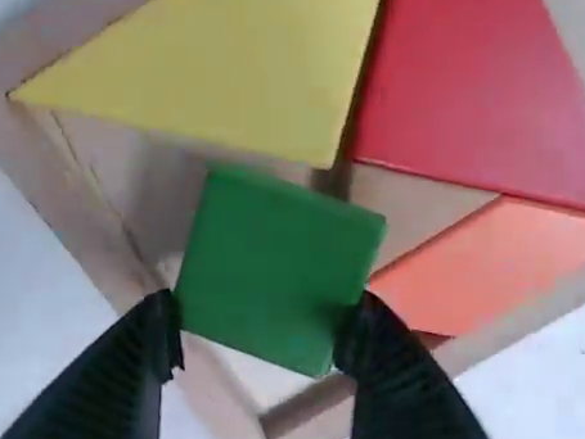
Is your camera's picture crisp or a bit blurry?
A bit blurry
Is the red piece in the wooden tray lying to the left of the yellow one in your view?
No, the red piece is to the right of the yellow one.
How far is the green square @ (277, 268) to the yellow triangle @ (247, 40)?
around 2.0 in
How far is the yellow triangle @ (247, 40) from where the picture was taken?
around 5.0 in
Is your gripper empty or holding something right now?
It has a green block between its fingers.
